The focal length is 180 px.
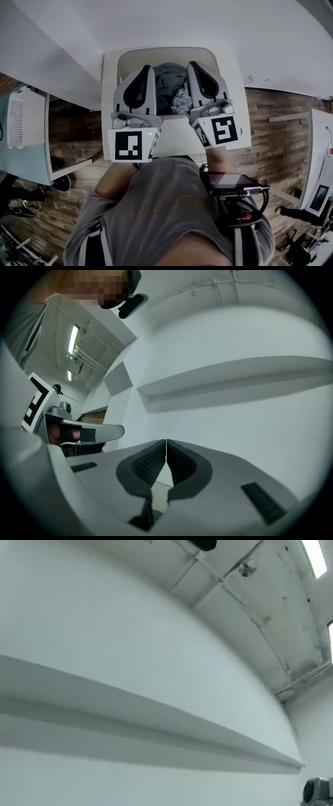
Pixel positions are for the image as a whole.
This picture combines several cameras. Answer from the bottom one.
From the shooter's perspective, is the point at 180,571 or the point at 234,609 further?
the point at 234,609

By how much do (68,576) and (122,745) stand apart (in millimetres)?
751

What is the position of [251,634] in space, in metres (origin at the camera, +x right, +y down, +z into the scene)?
(1.185, -0.557, 2.715)

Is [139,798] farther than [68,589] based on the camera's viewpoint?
No

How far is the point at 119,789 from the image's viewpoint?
41.8 cm

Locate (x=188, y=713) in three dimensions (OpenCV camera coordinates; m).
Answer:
(0.080, 0.134, 0.633)

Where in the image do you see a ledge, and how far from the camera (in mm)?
(101, 714), 523 mm

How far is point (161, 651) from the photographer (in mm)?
786

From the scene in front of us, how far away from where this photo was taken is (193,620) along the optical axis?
1793 mm

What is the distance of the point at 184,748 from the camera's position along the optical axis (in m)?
0.750

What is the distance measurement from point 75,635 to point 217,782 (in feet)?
2.830

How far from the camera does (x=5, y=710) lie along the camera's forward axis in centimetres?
32.1

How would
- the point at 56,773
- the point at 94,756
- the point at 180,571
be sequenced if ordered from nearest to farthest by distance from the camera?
the point at 56,773 < the point at 94,756 < the point at 180,571

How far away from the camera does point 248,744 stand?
1091 millimetres

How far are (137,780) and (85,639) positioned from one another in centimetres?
44.8

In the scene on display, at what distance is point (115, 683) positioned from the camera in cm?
44.8

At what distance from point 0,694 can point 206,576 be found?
2.106 m

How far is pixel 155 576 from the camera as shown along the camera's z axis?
184.2cm
